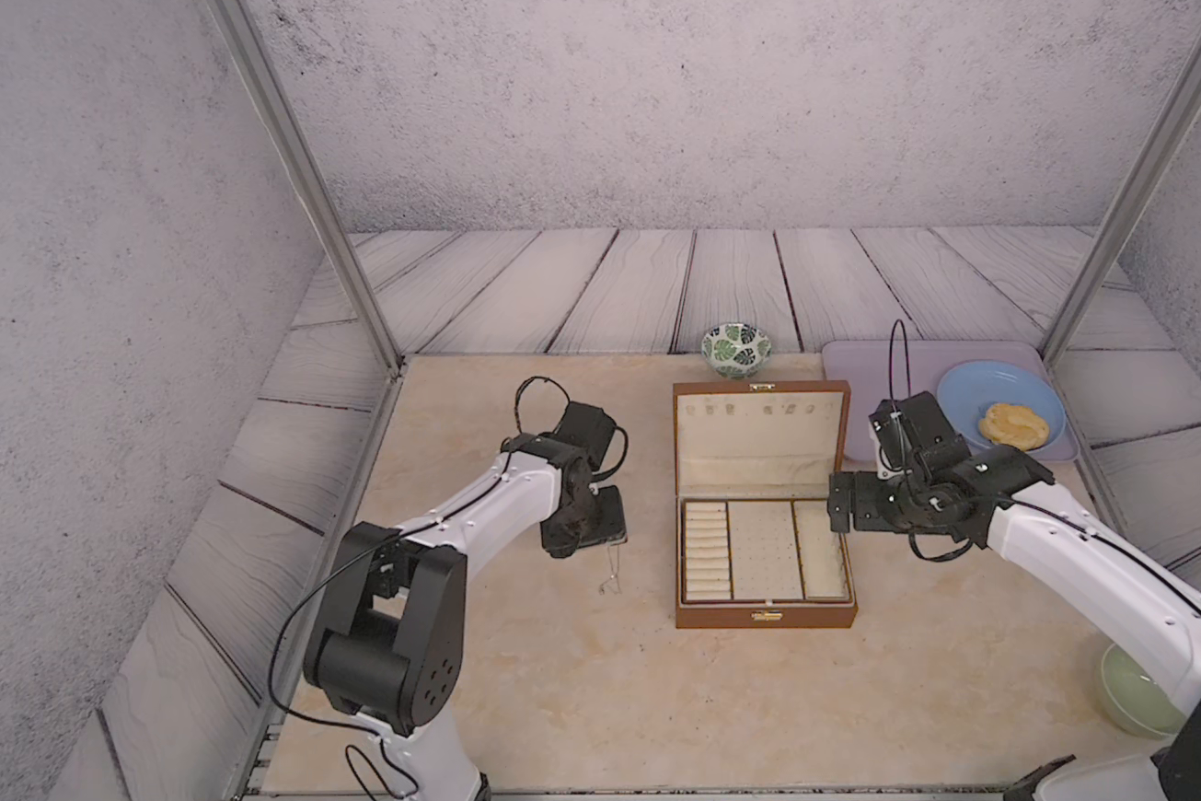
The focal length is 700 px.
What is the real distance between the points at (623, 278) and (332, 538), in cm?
60.6
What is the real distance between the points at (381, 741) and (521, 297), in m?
0.781
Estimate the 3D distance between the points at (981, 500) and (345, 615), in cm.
49.4
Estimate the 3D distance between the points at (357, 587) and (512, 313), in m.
0.769
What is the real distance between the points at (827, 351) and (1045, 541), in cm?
74.2
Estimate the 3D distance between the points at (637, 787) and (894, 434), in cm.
50.9
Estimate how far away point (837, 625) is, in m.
0.907
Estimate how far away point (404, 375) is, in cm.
124.1
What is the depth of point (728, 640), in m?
0.905
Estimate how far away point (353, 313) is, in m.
1.153
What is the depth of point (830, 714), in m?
0.843
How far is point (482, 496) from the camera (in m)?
0.586
